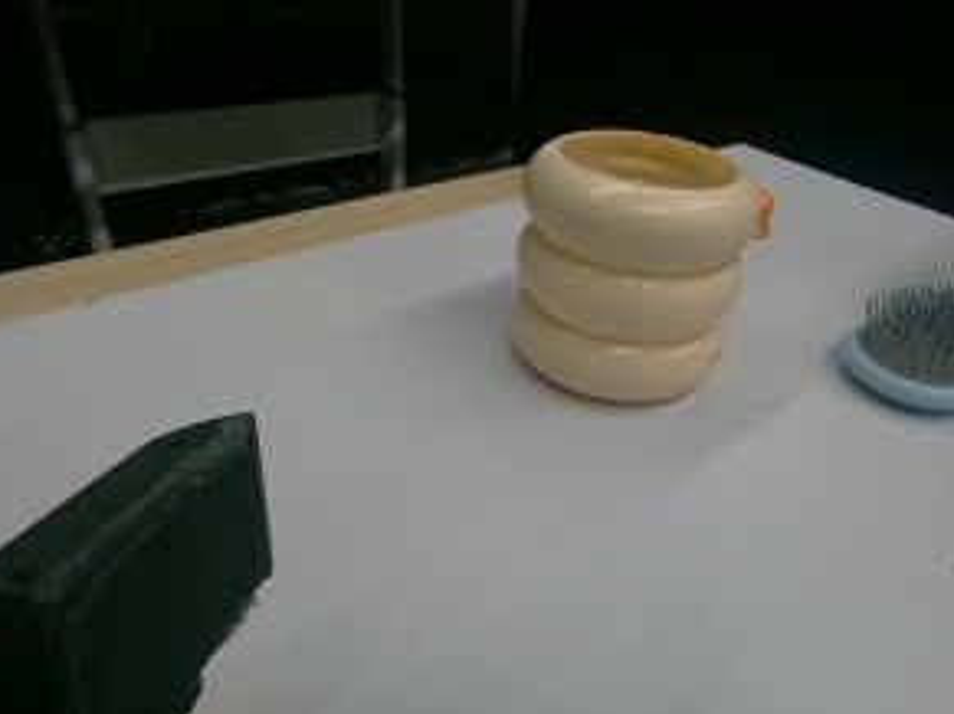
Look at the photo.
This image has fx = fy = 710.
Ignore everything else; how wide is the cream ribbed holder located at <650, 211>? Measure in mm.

98 mm.

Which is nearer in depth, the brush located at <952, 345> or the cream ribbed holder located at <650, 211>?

The cream ribbed holder.

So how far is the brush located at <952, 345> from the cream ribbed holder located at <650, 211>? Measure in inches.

7.5 in.

